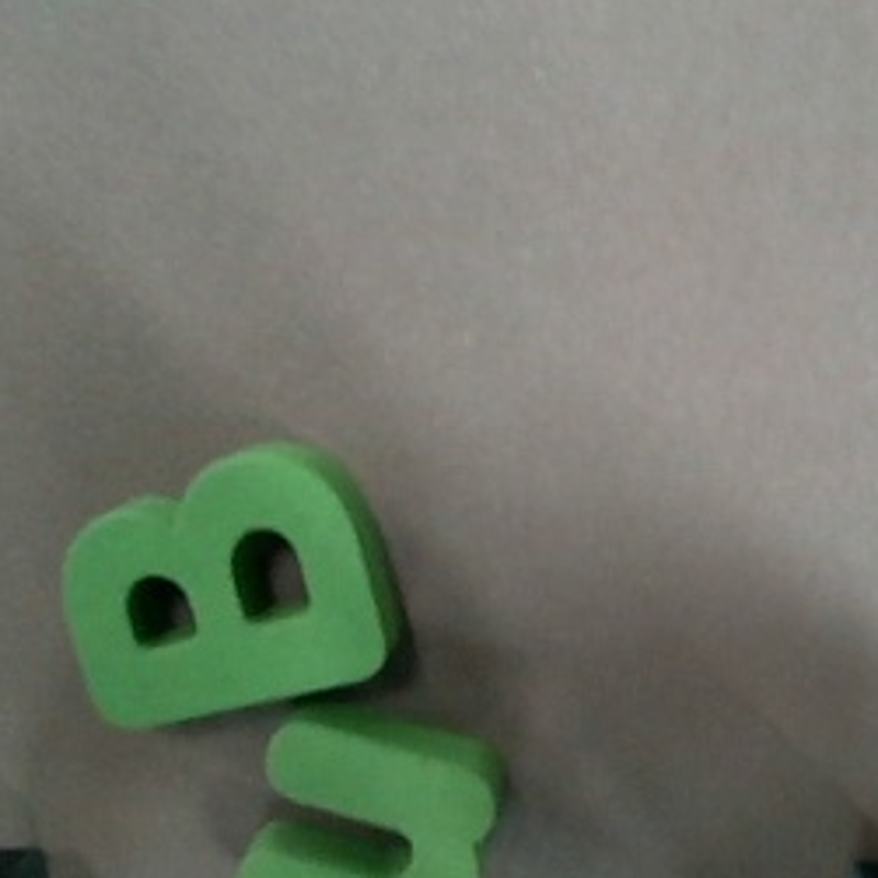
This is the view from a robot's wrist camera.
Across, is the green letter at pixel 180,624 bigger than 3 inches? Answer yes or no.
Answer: No.
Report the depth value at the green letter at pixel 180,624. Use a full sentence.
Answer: The green letter at pixel 180,624 is at a depth of 5.5 inches.
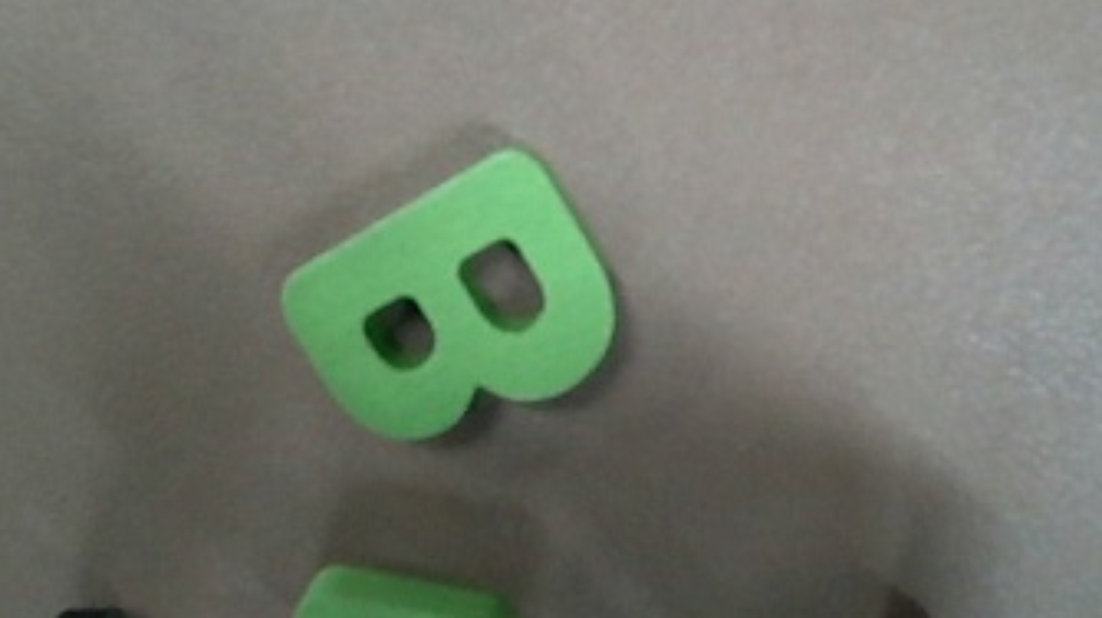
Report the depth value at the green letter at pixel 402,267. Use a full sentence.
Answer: The green letter at pixel 402,267 is at a depth of 5.1 inches.
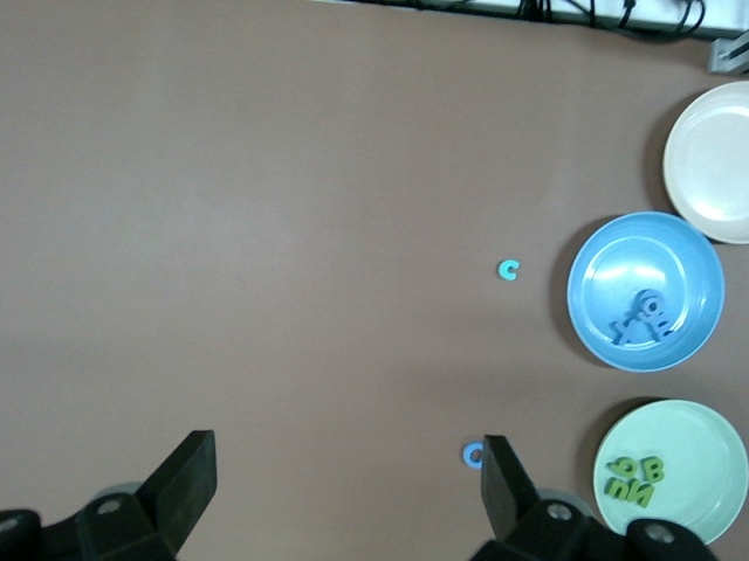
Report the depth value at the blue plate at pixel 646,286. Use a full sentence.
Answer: The blue plate at pixel 646,286 is at a depth of 22.7 inches.
